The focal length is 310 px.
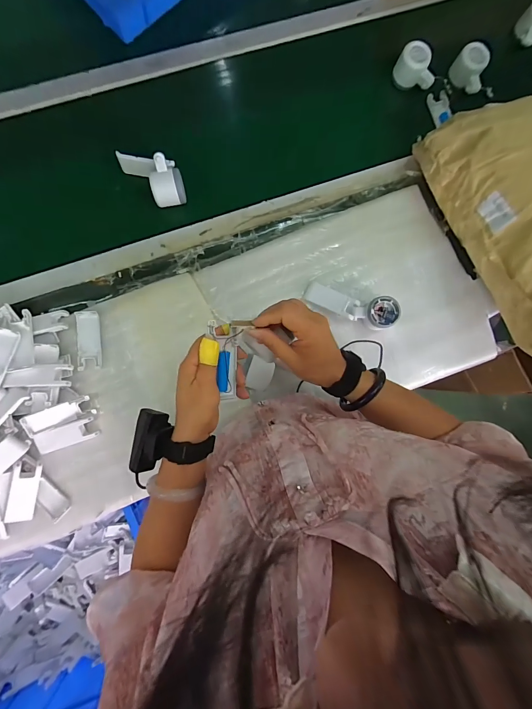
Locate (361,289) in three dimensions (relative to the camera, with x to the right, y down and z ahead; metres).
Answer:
(0.185, -0.127, 0.610)

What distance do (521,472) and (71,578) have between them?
894mm

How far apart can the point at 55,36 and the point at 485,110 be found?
0.79m

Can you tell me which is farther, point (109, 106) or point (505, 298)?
point (109, 106)

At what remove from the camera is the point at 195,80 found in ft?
2.14

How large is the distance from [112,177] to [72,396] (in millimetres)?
503

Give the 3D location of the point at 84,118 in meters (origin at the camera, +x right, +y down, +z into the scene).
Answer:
(-0.378, -0.489, 0.648)

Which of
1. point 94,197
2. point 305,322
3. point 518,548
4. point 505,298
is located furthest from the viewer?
point 94,197

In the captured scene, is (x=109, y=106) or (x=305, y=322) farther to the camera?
(x=109, y=106)

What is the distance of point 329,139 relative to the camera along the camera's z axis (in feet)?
2.05

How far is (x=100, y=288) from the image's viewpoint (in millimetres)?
576

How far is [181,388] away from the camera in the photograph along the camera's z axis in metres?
0.35

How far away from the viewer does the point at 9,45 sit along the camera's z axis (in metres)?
0.58

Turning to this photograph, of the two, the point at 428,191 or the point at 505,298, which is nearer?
the point at 505,298

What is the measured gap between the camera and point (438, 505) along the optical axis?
240 mm

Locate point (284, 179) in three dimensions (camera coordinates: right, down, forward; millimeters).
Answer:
(41, -396, 707)

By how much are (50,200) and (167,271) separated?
0.33 m

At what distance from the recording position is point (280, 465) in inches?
12.18

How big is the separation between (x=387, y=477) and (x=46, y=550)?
0.79 m

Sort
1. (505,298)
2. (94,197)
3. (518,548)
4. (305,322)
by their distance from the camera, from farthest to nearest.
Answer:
1. (94,197)
2. (505,298)
3. (305,322)
4. (518,548)

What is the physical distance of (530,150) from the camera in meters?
0.45

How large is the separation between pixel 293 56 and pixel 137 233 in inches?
19.59

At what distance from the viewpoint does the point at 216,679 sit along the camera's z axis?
0.19 metres
